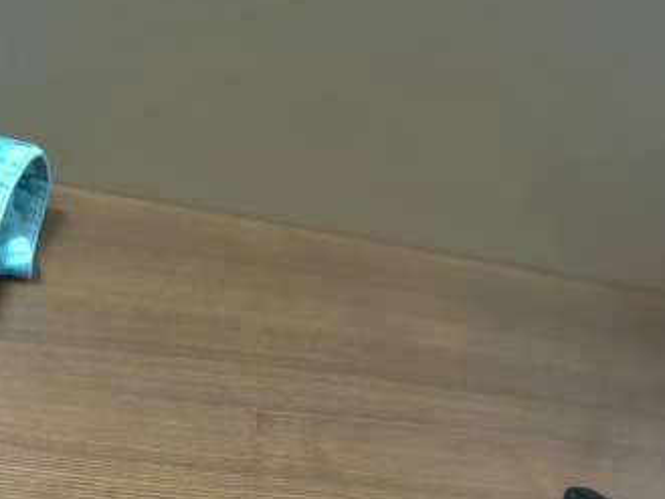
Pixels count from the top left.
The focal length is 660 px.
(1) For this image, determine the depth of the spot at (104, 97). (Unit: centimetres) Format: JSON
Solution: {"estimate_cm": 54.8}
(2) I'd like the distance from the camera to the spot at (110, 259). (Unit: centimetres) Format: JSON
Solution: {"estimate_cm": 48.5}
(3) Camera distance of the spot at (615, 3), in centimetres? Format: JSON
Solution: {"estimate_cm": 58.7}
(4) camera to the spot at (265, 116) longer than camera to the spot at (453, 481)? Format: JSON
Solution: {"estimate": true}
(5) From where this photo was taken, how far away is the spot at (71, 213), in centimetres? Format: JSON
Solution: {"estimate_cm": 53.5}
